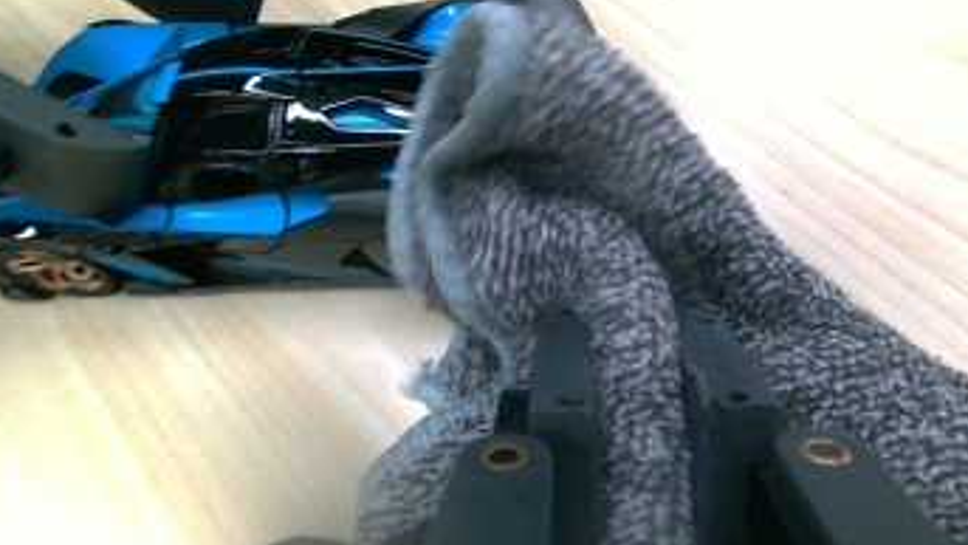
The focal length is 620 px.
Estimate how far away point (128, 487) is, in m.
0.12
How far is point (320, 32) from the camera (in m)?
0.13
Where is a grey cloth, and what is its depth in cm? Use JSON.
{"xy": [571, 210], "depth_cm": 8.6}
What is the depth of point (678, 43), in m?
0.17
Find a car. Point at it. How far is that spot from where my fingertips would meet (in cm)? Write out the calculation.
Where the fingertips would meet: pixel (620, 357), depth: about 11.2 cm
Car: pixel (263, 105), depth: about 12.0 cm
Forward = object depth - fingertip depth = 12.0 - 11.2 = 0.8 cm
Right of the fingertips: about -7.0 cm
Down from the fingertips: about -4.9 cm
Distance = sqrt(forward^2 + right^2 + down^2) = sqrt(0.8^2 + (-7.0)^2 + (-4.9)^2) = 8.6 cm
